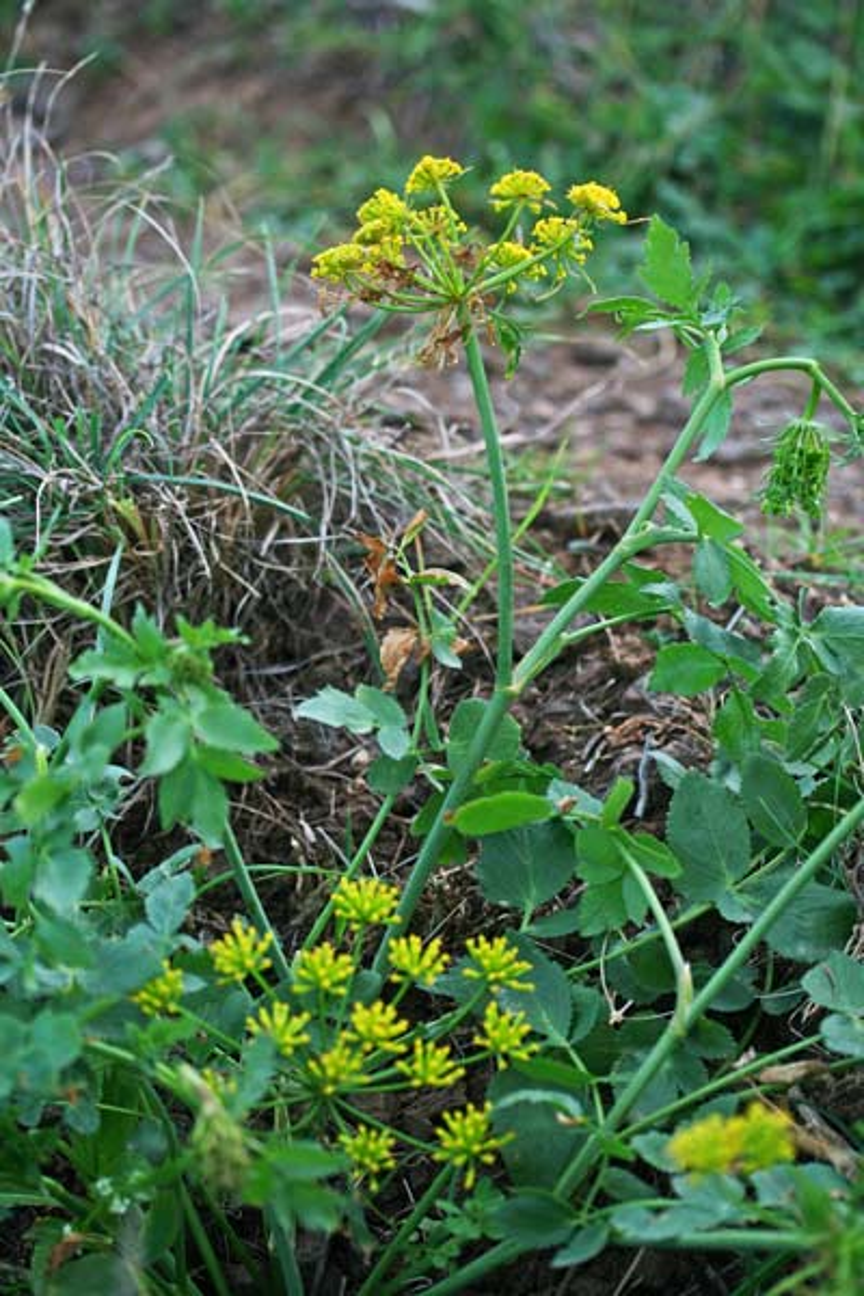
depth reading for the yellow flower cluster at (454,260):
55.1 centimetres
depth order the point at (255,560) vs the green stem at (497,504) - farther:
the point at (255,560)
the point at (193,448) distance from viewpoint:
72.5 centimetres
the green leaf at (707,837) z distance from camera:
57.2 centimetres
depth of the point at (314,469):
75.6 centimetres
the point at (588,731) camera range:
69.8 centimetres
direct distance the yellow flower cluster at (454,260)–the green leaf at (707,837):
13.9 centimetres
3D distance between the green stem at (497,504) and the point at (588,731):
16.0 centimetres
